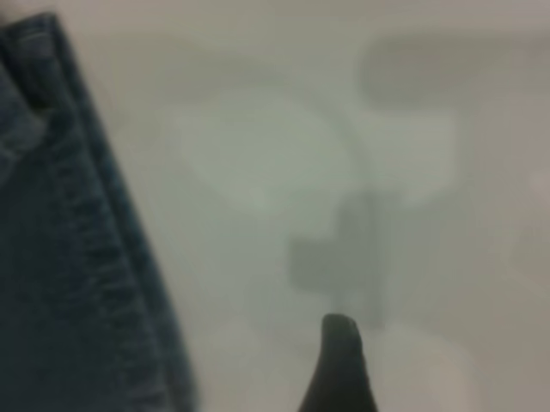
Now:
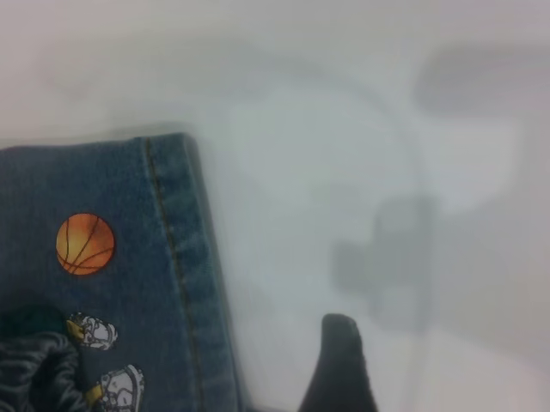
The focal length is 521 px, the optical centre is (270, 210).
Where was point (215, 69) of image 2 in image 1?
[123, 69]
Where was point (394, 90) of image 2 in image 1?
[307, 86]
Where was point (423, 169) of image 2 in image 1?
[340, 164]
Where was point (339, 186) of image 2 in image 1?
[260, 185]
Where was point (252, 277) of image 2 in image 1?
[176, 283]
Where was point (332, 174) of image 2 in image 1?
[251, 173]
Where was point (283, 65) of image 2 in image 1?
[194, 63]
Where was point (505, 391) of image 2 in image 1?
[432, 379]
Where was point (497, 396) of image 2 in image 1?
[424, 384]
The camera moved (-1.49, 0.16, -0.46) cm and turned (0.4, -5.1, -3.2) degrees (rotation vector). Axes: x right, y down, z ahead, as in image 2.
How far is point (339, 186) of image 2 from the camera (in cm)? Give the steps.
Same point in image 1: (260, 185)
Lens distortion: small
With the camera's turn undone = (260, 185) rotated by (-0.4, 5.1, 3.2) degrees = (308, 189)
Shift in x = 308 - 339 = -31 px
Pixels from centre = 308 - 270 = 38 px
Depth = (focal length · move right - pixels from centre · move ahead) / shift = (521 · (-1.49) - 38 · (-0.46)) / (-31) = (-776.29 - (-17.48)) / (-31) = -758.81 / (-31) = 24.5 cm
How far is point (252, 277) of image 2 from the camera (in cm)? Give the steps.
Same point in image 1: (176, 283)
Lens distortion: small
With the camera's turn undone = (176, 283) rotated by (-0.4, 5.1, 3.2) degrees = (219, 282)
Shift in x = 219 - 252 = -33 px
Pixels from centre = 219 - 270 = -51 px
Depth = (focal length · move right - pixels from centre · move ahead) / shift = (521 · (-1.49) - (-51) · (-0.46)) / (-33) = (-776.29 - 23.46) / (-33) = -799.75 / (-33) = 24.2 cm
